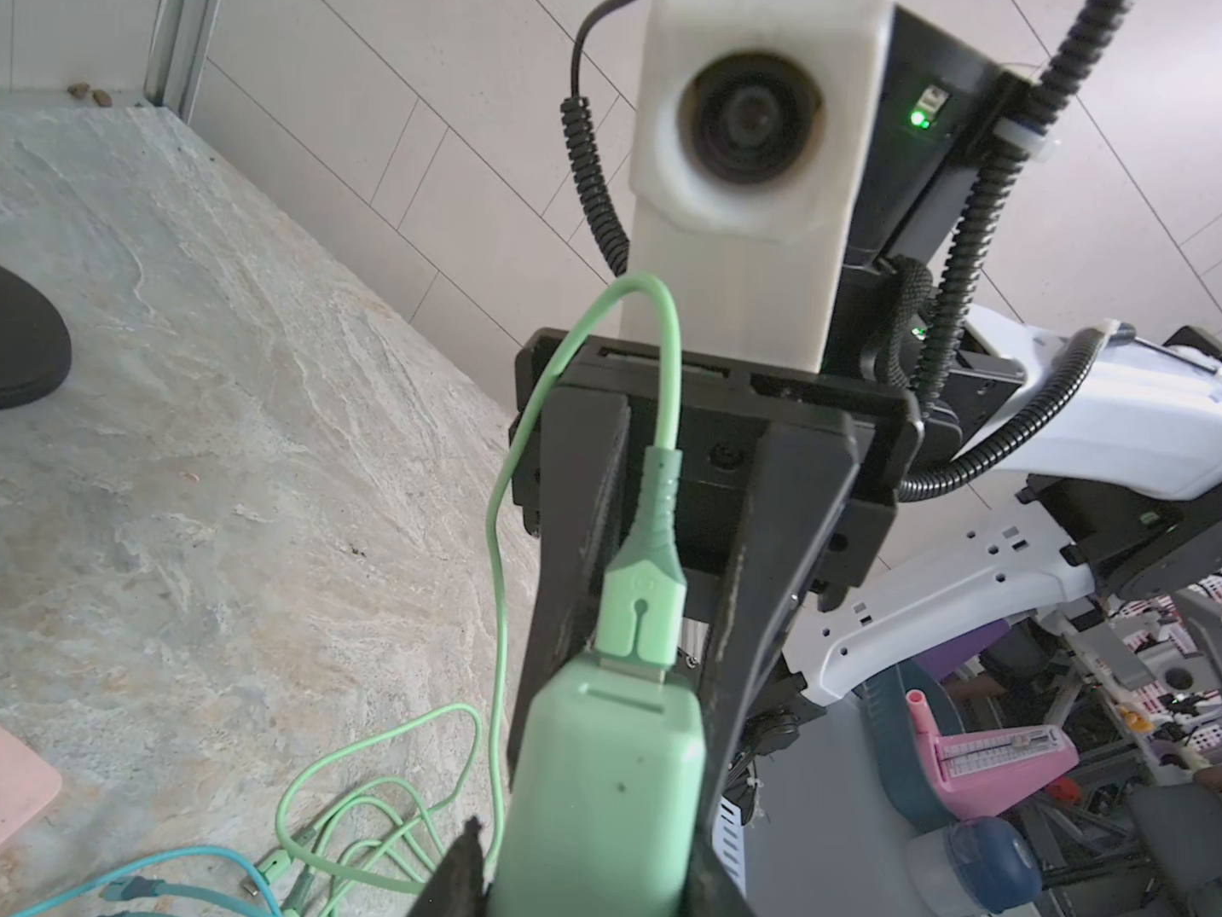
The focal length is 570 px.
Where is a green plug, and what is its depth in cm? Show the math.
Pixel: (642, 594)
Opposite edges: (615, 557), (680, 567)
Size in the image = √((680 - 615)² + (567 - 557)²) = 66 px
Physical size ≈ 1.0 cm
Depth = focal length · physical size / size in the image = 570 · 1.0 / 66 = 8.6 cm
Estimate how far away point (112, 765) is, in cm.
27.4
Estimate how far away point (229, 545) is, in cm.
37.1
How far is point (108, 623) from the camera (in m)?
0.30
